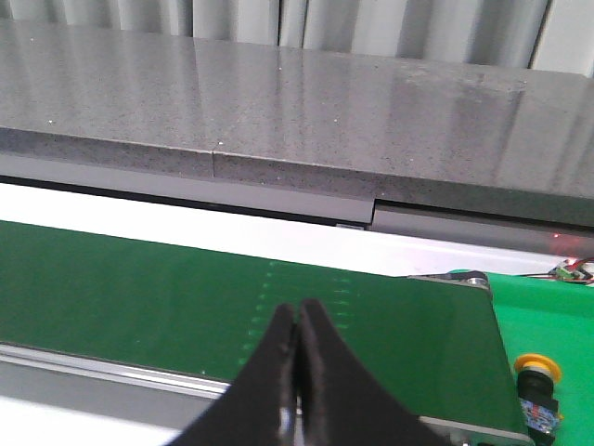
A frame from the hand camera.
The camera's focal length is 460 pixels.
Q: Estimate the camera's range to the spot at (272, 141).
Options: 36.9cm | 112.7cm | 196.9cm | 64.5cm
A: 64.5cm
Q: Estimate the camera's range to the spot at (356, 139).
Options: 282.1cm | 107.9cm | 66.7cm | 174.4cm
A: 66.7cm
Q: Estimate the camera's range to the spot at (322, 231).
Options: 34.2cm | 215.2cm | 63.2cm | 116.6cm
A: 63.2cm
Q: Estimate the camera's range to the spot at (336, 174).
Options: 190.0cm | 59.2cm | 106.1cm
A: 59.2cm
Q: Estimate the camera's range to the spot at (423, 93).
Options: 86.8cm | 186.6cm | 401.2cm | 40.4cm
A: 86.8cm
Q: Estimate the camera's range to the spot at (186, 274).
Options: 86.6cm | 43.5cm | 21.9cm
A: 43.5cm
